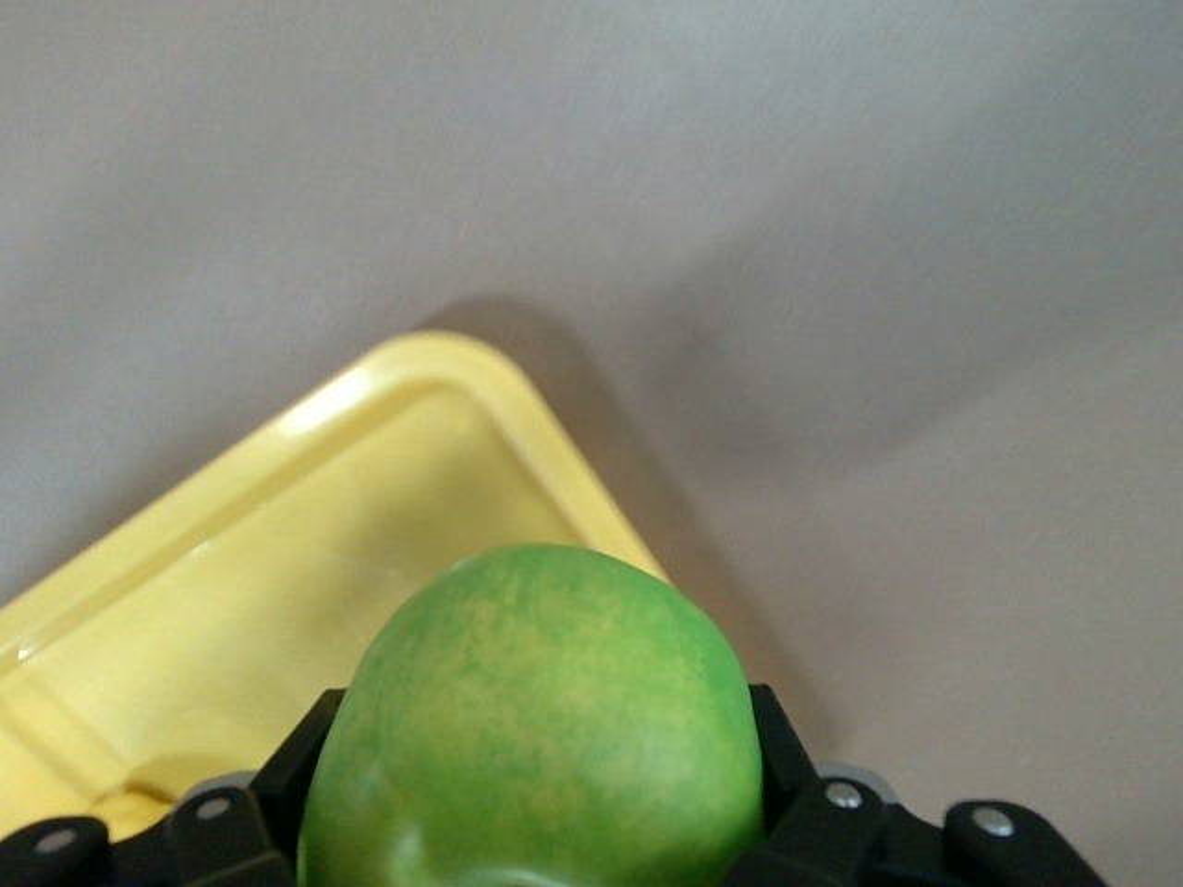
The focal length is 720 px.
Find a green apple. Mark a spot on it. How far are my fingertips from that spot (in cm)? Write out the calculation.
Where the fingertips would meet: pixel (548, 706), depth ≈ 16.4 cm
Green apple: pixel (544, 729), depth ≈ 10.3 cm
Forward = object depth - fingertip depth = 10.3 - 16.4 = -6.1 cm
Right of the fingertips ≈ 0.3 cm
Down from the fingertips ≈ -1.9 cm
Straight-line distance = √(forward² + right² + down²) = √((-6.1)² + 0.3² + (-1.9)²) = 6.4 cm
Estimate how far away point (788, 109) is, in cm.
22.3
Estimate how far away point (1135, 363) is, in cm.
24.7
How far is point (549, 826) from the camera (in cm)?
9.9
